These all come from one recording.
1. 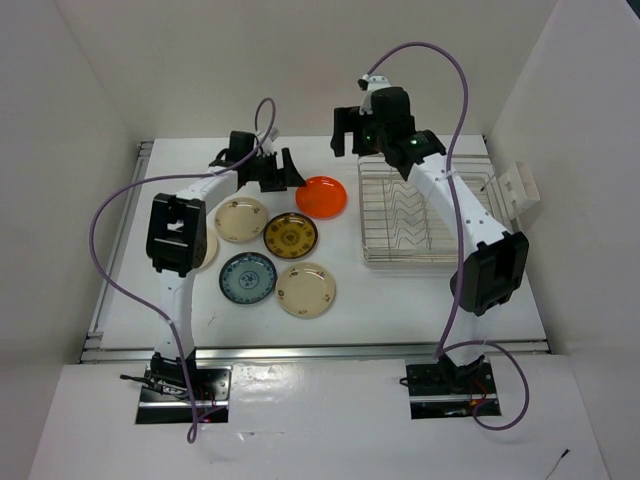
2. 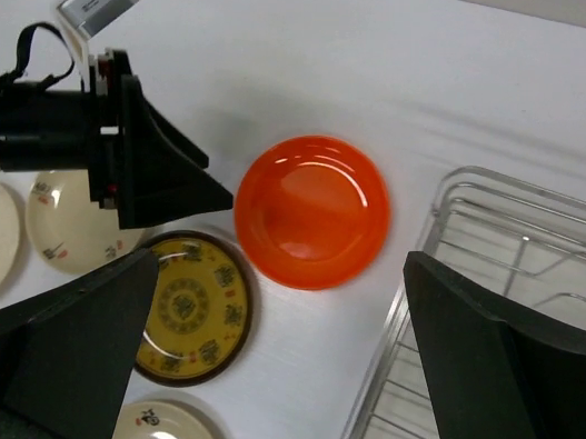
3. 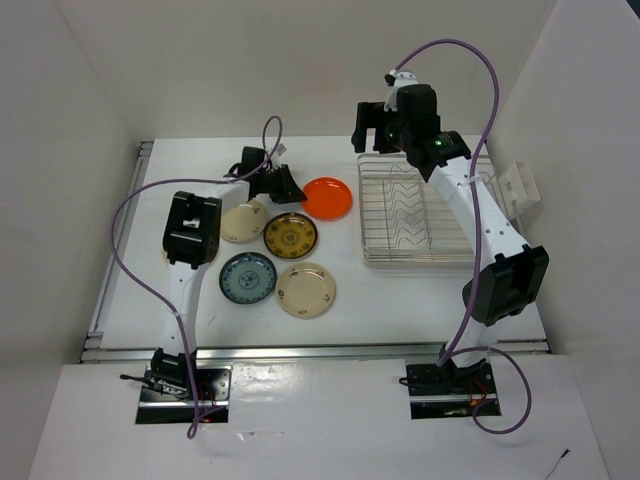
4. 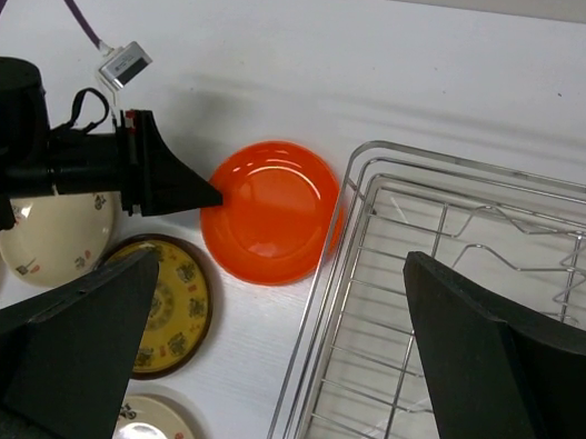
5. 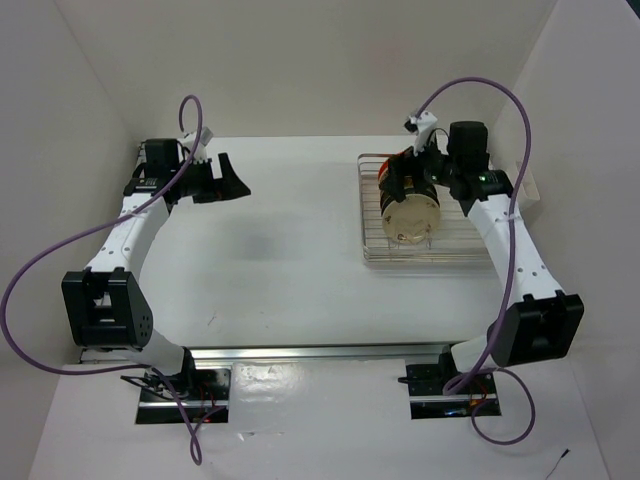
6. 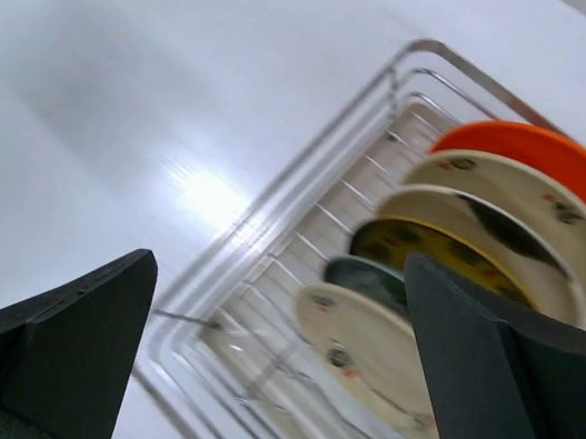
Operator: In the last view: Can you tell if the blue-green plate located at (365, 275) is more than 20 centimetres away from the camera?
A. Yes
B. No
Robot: A
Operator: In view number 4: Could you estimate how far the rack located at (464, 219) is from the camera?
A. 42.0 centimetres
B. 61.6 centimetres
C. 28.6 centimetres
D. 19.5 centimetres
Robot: A
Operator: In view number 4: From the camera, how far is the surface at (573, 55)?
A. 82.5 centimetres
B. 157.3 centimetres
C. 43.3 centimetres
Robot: C
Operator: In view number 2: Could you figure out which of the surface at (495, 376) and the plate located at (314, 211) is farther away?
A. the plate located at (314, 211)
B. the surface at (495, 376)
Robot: A
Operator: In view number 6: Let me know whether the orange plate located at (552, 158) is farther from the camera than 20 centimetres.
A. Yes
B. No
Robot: A
